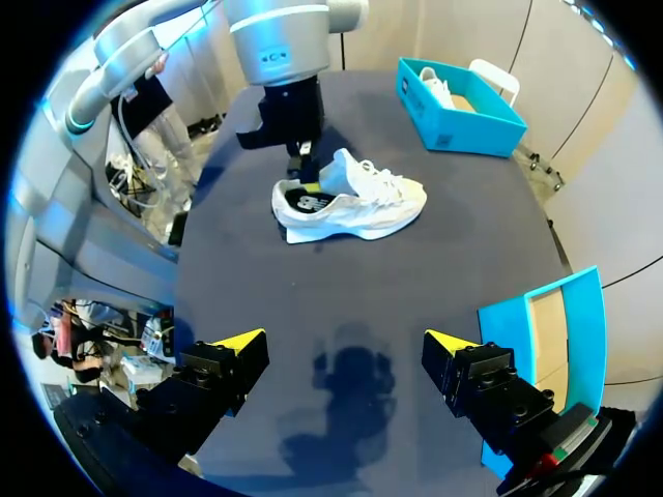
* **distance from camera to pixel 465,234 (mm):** 413
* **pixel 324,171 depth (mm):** 357
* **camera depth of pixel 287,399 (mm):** 316
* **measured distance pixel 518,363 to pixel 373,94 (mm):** 836
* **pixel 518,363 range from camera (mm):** 221
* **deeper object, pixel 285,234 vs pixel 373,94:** pixel 373,94
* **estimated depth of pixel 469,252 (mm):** 399
